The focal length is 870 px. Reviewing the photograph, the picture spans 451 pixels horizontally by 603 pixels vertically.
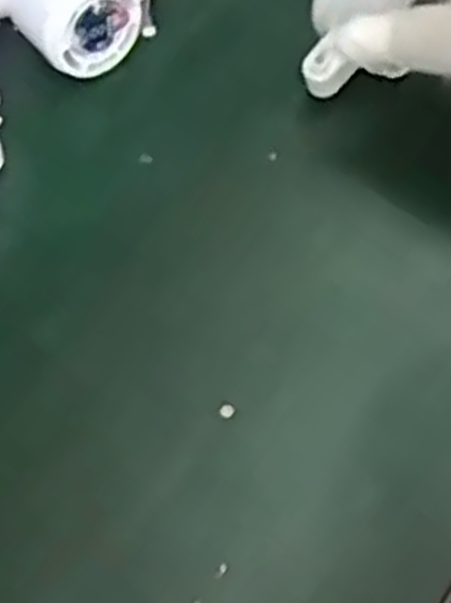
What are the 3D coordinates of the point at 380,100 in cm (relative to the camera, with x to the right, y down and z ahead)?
(8.5, -11.0, 48.5)

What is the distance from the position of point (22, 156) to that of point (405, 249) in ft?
0.702

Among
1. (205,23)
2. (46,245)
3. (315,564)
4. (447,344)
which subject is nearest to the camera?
(315,564)

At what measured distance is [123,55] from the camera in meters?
0.506

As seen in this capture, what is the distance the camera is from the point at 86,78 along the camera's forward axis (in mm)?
501

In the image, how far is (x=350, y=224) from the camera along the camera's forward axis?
0.443m

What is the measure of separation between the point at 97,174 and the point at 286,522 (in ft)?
0.718

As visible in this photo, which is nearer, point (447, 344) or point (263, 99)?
point (447, 344)

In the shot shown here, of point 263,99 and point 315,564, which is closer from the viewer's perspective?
point 315,564

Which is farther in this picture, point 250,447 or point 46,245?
point 46,245

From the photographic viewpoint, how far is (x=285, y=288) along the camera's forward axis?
0.431 metres

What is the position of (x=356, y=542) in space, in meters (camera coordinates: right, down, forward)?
(0.055, 0.102, 0.361)

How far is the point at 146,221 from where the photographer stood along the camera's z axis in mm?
459

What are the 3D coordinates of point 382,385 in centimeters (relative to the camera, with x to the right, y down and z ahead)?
(7.2, 3.9, 39.7)

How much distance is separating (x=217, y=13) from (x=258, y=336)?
0.214 meters

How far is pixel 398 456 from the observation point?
0.379 m

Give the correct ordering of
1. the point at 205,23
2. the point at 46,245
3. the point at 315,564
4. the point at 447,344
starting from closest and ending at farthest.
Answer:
the point at 315,564 < the point at 447,344 < the point at 46,245 < the point at 205,23

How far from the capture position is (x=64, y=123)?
1.606 feet

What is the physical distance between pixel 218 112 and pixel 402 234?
0.408ft

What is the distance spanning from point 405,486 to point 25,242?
0.760ft

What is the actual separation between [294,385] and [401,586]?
0.101 meters

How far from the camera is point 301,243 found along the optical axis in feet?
1.439

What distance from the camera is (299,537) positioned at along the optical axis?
365 millimetres
